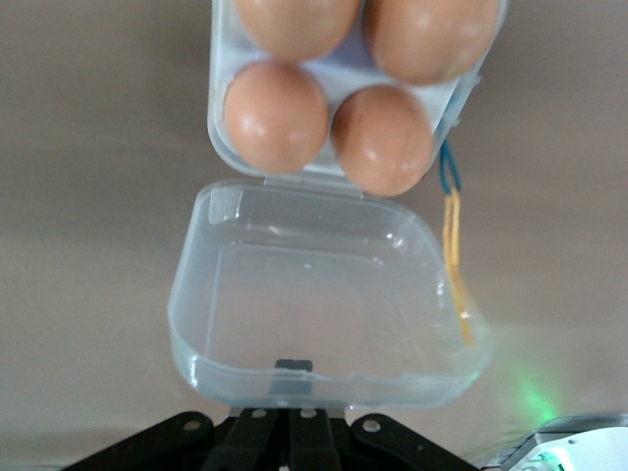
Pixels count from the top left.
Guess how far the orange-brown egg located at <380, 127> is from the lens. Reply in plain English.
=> 147mm, roughly.
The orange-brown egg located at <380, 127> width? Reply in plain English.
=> About 39mm, judging by the image.
